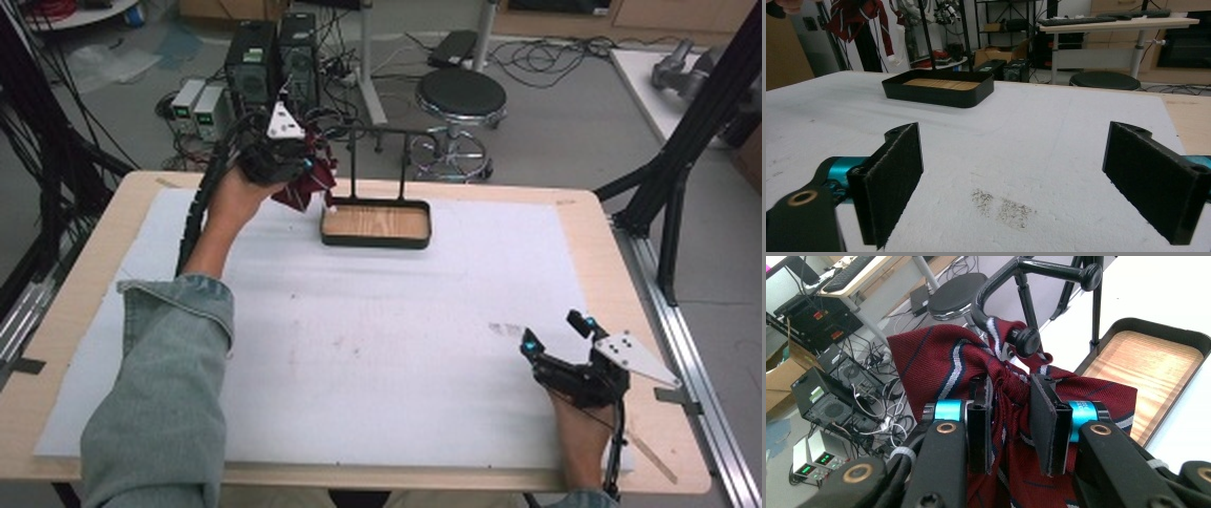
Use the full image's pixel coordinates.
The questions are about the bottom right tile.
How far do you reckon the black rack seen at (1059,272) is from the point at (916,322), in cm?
About 200 cm.
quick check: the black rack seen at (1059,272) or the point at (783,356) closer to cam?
The black rack seen at (1059,272).
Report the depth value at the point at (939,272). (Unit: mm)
About 2436 mm.
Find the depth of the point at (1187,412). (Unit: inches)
About 9 in.
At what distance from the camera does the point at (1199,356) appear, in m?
About 0.24 m.
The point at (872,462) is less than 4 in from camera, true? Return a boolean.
True
